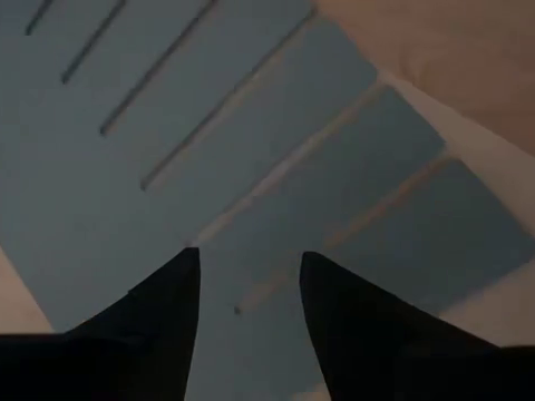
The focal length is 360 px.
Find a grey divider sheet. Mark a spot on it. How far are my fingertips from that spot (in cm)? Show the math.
Where the fingertips would meet: at (253, 263), depth ≈ 10.9 cm
Grey divider sheet: at (447, 243), depth ≈ 11.5 cm
Ahead = object depth - fingertip depth = 11.5 - 10.9 = 0.6 cm
Right of the fingertips ≈ 6.3 cm
Down from the fingertips ≈ -0.5 cm
Total distance = √(ahead² + right² + down²) = √(0.6² + 6.3² + (-0.5)²) = 6.3 cm
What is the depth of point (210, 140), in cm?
14.2
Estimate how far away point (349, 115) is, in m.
0.121
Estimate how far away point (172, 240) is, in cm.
15.3
